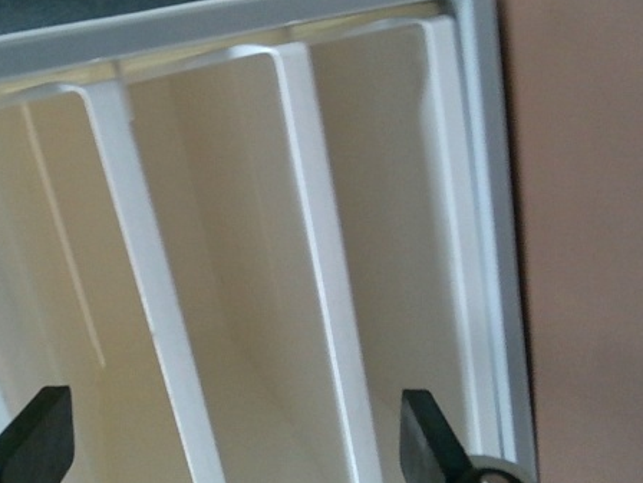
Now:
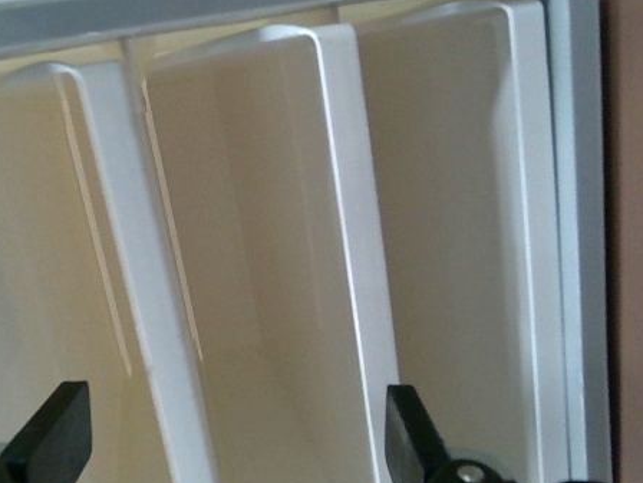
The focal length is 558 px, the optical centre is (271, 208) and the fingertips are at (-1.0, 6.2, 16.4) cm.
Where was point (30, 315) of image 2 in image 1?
[28, 305]
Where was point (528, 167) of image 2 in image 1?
[450, 151]
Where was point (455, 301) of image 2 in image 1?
[398, 266]
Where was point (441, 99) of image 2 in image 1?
[377, 97]
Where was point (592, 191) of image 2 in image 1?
[500, 168]
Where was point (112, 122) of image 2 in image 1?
[115, 132]
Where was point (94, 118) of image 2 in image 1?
[98, 128]
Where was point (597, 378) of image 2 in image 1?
[513, 317]
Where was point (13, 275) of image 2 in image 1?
[12, 269]
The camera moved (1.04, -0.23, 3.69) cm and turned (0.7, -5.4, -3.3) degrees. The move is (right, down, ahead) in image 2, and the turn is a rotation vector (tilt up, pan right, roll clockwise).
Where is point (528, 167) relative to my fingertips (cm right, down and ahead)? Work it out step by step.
In image 1: (450, 151)
Lens distortion: small, but there's too little parallax to triangulate reliably
Estimated depth ~ 19.0 cm
Right of the camera = (x - centre x) * depth / focal length = (528 - 271) * 19.0 / 558 = 8.8 cm
Down from the camera = (y - centre y) * depth / focal length = (167 - 208) * 19.0 / 558 = -1.4 cm
From the fingertips = (right, down, depth) - fingertips = (8.8, -1.4, 19.0) - (-1.0, 6.2, 16.4) = (9.8, -7.6, 2.6) cm
If I closed now, would that point be between the fingertips? no
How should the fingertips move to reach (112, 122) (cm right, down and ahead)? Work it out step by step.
In image 1: (115, 132)
Lens distortion: small
Corrected for the turn = (115, 132) rotated by (-0.7, 5.4, 3.3) degrees = (175, 133)
Shift in x = 175 - 112 = 63 px
Pixels from centre = 175 - 271 = -96 px
Depth = (focal length * move right - pixels from centre * move ahead) / shift = (558 * 1.04 - (-96) * 3.69) / 63 = (580.32 - (-354.24)) / 63 = 934.56 / 63 = 14.8 cm
Right of the camera = (x - centre x) * depth / focal length = (112 - 271) * 14.8 / 558 = -4.2 cm
Down from the camera = (y - centre y) * depth / focal length = (122 - 208) * 14.8 / 558 = -2.3 cm
From the fingertips = (right, down, depth) - fingertips = (-4.2, -2.3, 14.8) - (-1.0, 6.2, 16.4) = (-3.2, -8.5, -1.6) cm
If I closed now, would that point be between the fingertips? no
